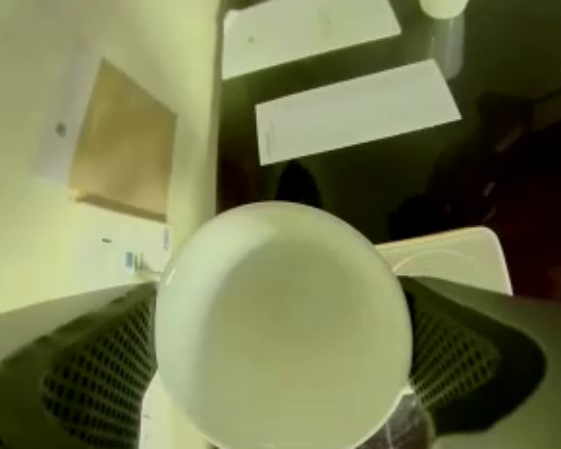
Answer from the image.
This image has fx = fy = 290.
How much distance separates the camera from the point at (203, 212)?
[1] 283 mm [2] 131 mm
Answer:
[1] 283 mm
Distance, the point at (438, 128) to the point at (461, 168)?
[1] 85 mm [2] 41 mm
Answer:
[2] 41 mm
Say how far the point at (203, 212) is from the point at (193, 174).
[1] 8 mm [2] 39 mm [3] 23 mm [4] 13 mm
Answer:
[2] 39 mm
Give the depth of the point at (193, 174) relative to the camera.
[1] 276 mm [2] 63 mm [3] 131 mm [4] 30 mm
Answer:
[1] 276 mm
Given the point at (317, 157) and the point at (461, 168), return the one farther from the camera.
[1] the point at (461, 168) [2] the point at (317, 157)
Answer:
[2] the point at (317, 157)
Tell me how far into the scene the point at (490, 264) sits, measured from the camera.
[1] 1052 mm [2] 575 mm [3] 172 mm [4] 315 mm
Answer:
[3] 172 mm
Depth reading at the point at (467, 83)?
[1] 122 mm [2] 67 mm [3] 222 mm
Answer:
[3] 222 mm
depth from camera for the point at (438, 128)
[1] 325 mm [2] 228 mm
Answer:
[2] 228 mm
